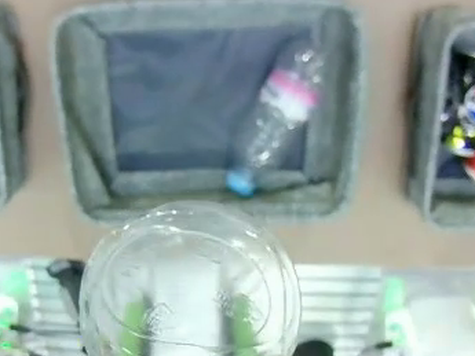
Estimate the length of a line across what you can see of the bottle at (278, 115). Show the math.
Physical size ≈ 17.4 cm
Opposite edges: (238, 194), (315, 45)
Size in pixels = sqrt((315 - 238)^2 + (194 - 45)^2) = 168 px
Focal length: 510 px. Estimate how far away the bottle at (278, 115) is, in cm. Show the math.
Distance from the camera = focal length * physical size / size in pixels = 510 * 17.4 / 168 = 52.8 cm
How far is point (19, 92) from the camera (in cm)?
53.1
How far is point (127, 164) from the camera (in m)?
0.564
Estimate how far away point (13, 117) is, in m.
0.519
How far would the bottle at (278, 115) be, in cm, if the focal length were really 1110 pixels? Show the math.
Distance from the camera = focal length * physical size / size in pixels = 1110 * 17.4 / 168 = 115.0 cm
